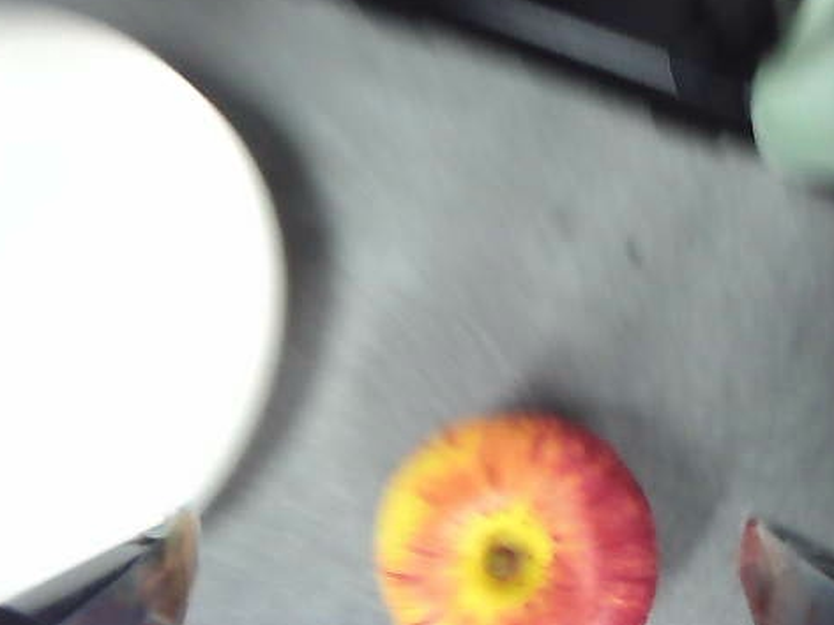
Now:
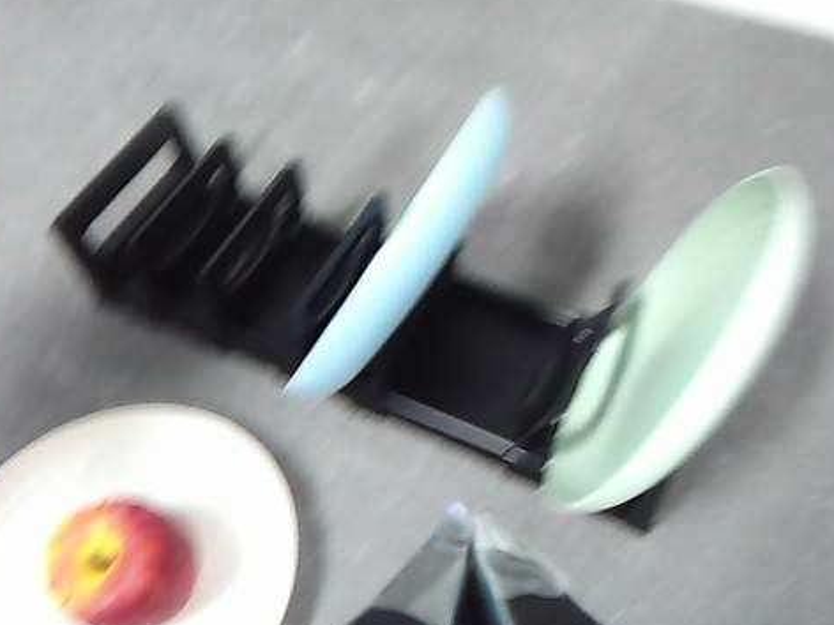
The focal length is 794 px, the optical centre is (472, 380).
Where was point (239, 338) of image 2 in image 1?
out of view
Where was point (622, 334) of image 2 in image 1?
out of view
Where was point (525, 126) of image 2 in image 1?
out of view
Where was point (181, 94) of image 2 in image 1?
out of view
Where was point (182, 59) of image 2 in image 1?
out of view
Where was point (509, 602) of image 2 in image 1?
on the gripper
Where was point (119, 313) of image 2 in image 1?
out of view
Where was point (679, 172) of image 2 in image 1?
out of view
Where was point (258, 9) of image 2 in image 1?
out of view
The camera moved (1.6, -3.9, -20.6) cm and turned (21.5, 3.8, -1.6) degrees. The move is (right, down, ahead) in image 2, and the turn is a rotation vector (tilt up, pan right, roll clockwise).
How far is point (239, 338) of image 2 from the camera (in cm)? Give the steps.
Match in image 1: out of view, so can't triangulate
Depth ~ 52.5 cm
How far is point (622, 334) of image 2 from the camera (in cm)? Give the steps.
Match in image 1: out of view, so can't triangulate
Depth ~ 47.9 cm
